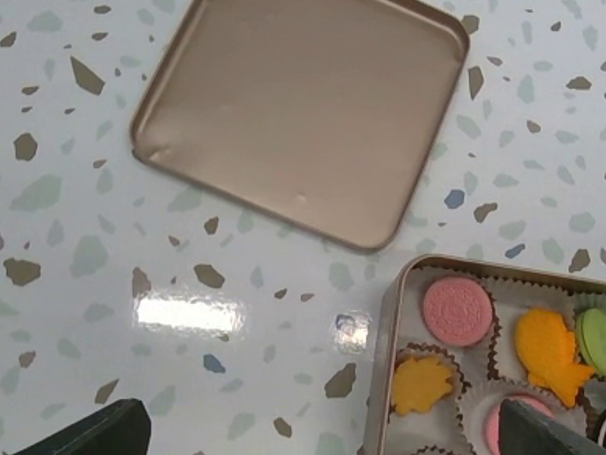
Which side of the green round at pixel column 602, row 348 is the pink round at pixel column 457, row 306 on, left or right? Left
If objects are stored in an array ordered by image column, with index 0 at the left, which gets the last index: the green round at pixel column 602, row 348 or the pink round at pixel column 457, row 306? The green round
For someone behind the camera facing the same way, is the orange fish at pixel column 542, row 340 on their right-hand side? Yes
